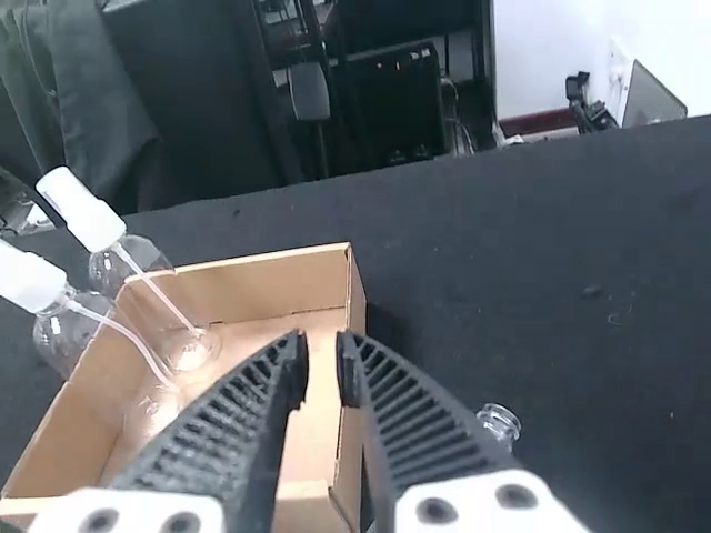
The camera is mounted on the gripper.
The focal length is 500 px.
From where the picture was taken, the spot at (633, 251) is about 292 mm away.
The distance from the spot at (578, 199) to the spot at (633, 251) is 56 mm.
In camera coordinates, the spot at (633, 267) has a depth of 285 mm.
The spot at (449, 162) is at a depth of 398 mm.
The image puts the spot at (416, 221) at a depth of 360 mm.
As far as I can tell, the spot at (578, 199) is 333 mm from the camera.
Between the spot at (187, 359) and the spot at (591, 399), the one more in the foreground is the spot at (591, 399).
